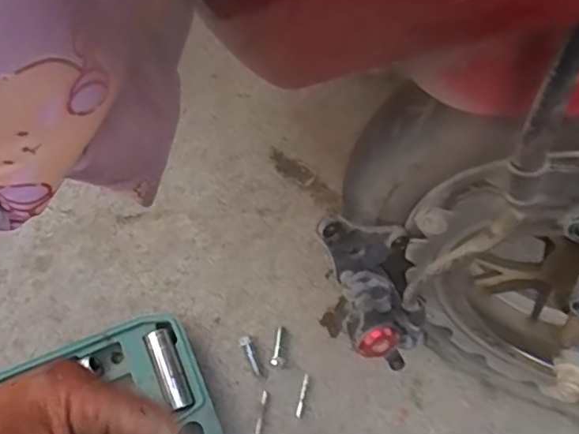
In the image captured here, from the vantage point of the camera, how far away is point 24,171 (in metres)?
0.197

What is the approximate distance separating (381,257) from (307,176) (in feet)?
0.724

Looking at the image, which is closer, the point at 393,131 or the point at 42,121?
the point at 42,121

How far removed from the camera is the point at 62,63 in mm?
181

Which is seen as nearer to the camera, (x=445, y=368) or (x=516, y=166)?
(x=516, y=166)

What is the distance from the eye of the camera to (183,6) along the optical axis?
0.359 m

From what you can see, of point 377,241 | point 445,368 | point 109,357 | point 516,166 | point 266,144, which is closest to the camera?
point 516,166

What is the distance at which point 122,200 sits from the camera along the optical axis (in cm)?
63.4

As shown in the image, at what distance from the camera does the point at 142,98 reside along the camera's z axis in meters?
0.370

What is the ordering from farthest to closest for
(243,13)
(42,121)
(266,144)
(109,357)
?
(266,144) > (109,357) > (243,13) > (42,121)

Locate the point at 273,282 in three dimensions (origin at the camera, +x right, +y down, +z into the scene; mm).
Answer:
(-19, 72, 631)

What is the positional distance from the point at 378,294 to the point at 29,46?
357mm

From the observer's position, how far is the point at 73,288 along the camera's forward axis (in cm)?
60.0

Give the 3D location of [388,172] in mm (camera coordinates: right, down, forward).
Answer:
(72, -33, 436)

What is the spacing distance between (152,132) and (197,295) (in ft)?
0.852

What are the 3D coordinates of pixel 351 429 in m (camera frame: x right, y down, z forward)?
(0.060, 0.213, 0.584)

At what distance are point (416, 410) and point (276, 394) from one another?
141 millimetres

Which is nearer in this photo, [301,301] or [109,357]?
[109,357]

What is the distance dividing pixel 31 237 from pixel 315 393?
351 millimetres

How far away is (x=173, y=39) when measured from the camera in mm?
368

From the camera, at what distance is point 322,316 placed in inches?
24.47

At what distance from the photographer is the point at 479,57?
0.329 m

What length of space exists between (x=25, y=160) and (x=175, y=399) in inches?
15.70
